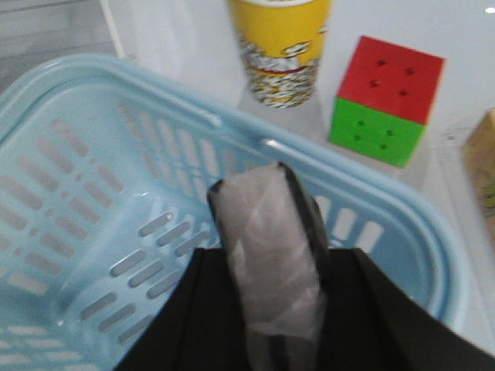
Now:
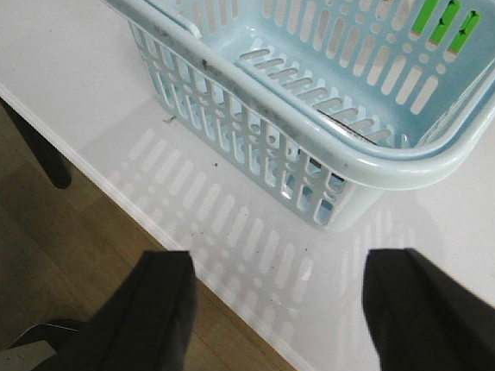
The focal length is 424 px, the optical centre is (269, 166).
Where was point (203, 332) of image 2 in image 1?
out of view
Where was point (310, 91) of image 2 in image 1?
hidden
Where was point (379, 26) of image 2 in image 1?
hidden
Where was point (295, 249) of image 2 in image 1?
out of view
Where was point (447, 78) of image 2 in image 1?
hidden
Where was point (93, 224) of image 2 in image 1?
hidden
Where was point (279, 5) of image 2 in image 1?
[166, 174]
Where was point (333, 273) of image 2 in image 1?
out of view
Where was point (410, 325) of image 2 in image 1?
on the gripper
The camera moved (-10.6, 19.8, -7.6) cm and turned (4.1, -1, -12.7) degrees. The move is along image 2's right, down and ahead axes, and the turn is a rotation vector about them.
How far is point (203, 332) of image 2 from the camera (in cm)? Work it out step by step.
Match in image 1: out of view, so can't triangulate
Depth by eye ≈ 110.2 cm
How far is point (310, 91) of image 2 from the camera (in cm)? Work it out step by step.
Match in image 1: hidden, so can't triangulate
Depth by eye ≈ 48.6 cm
